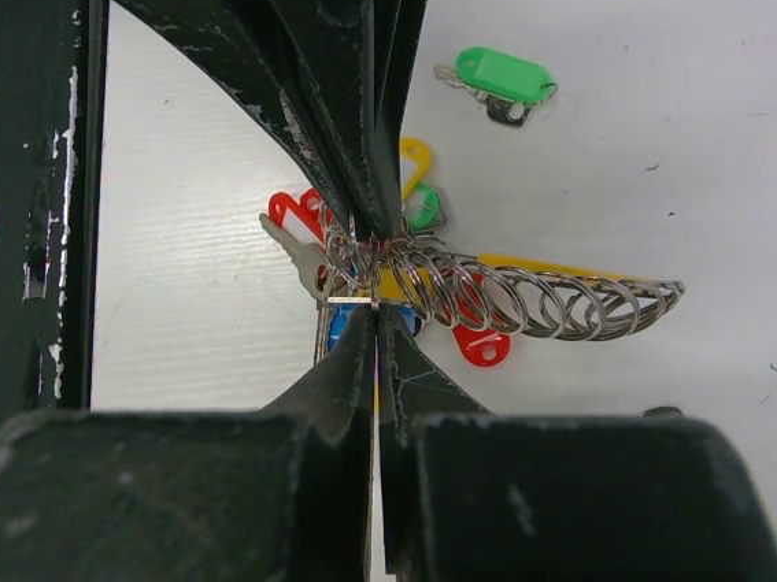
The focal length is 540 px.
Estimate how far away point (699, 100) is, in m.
0.257
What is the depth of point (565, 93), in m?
0.261
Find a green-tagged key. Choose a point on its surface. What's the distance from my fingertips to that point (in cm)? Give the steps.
Where the fingertips would meet: pixel (378, 315), depth ~ 14.9 cm
Green-tagged key: pixel (509, 82), depth ~ 25.6 cm
Ahead = object depth - fingertip depth = 25.6 - 14.9 = 10.7 cm
Right of the fingertips ~ 6.1 cm
Down from the fingertips ~ -9.9 cm
Distance = sqrt(ahead**2 + right**2 + down**2) = sqrt(10.7**2 + 6.1**2 + (-9.9)**2) = 15.8 cm
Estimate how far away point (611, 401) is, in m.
0.230
